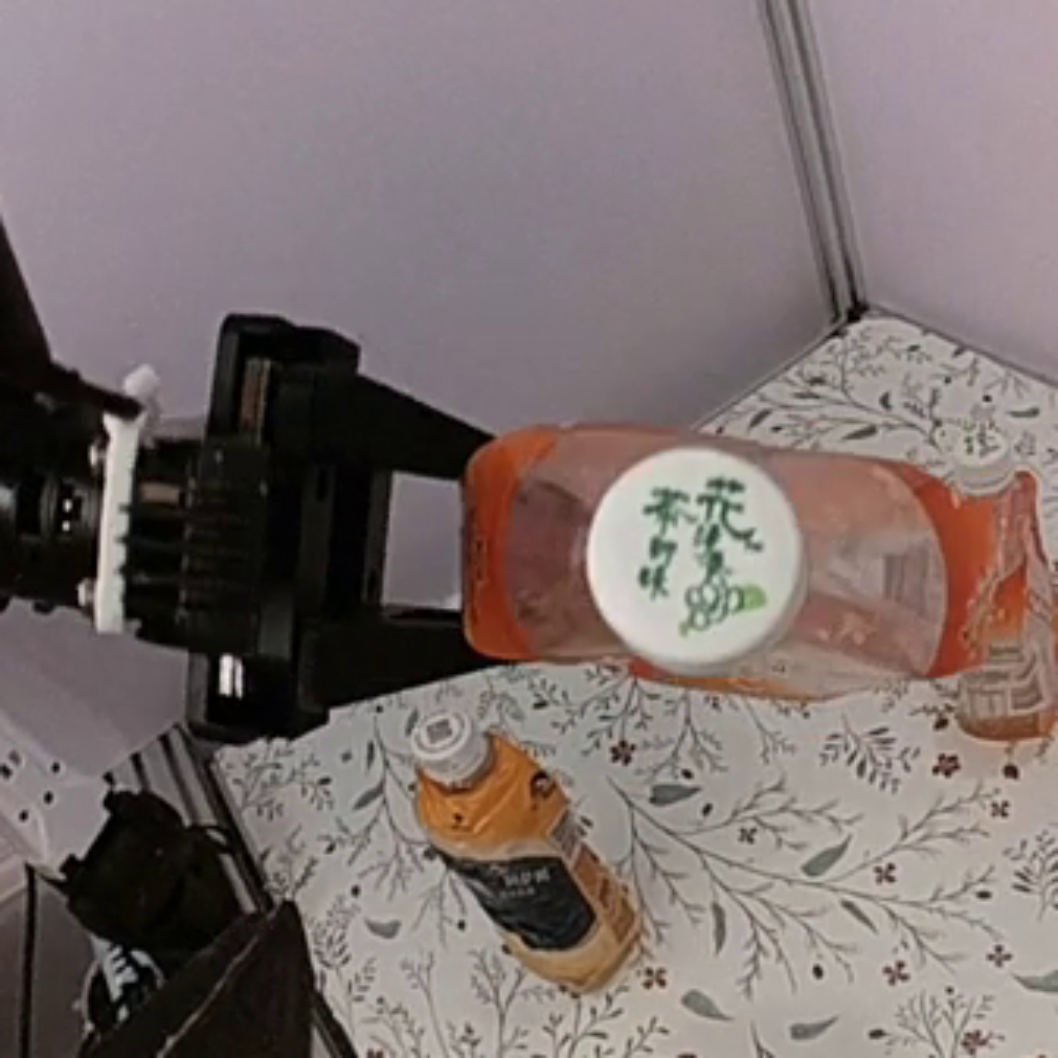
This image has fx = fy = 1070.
Of the two objects, the bottle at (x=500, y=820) and the white cap at (x=695, y=544), the one with the shorter real length is the white cap.
Left/right direction to push the bottle to the white cap at (x=695, y=544): right.
the bottle is the destination; in depth from the camera, the white cap at (x=695, y=544) goes farther
The answer for where the bottle is vertically in the image relative to the white cap at (x=695, y=544) is down.
